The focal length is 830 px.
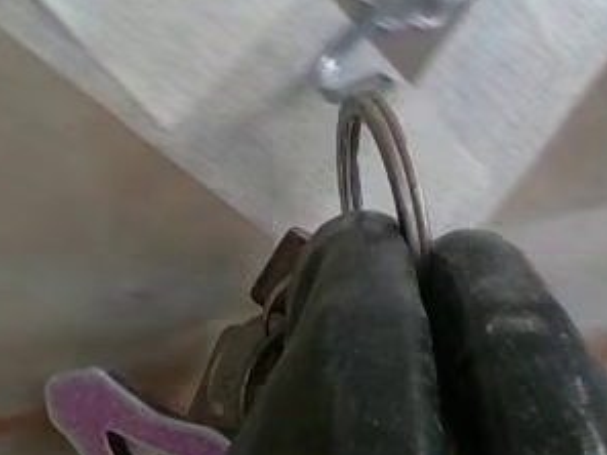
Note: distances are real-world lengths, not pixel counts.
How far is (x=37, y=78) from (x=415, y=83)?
0.06m

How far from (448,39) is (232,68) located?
37 millimetres

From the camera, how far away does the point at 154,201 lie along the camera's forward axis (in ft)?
0.41

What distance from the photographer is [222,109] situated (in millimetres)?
123

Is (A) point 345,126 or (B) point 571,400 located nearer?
(B) point 571,400

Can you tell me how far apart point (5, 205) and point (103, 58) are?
0.98 inches

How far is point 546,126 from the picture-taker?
0.502 feet

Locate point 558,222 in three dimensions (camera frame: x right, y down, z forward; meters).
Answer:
(0.052, -0.001, 0.168)

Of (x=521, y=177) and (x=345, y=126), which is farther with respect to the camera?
(x=521, y=177)

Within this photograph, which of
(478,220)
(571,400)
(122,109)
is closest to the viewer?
(571,400)

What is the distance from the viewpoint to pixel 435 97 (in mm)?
139

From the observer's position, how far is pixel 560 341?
7.0cm

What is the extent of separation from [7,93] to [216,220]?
3.7cm

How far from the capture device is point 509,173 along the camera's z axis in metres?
0.15

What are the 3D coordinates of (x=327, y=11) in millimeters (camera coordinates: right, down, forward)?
(3, -32, 123)

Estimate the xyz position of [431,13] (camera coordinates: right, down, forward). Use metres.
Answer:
(0.020, -0.034, 0.131)

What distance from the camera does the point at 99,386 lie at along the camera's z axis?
136 millimetres

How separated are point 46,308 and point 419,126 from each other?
0.07 meters

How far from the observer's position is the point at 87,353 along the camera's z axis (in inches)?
5.23

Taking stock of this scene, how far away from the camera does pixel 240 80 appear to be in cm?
12.2

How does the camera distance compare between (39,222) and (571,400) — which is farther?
(39,222)

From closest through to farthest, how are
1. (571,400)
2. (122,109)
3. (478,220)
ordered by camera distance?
(571,400)
(122,109)
(478,220)

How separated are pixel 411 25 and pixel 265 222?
0.128 ft
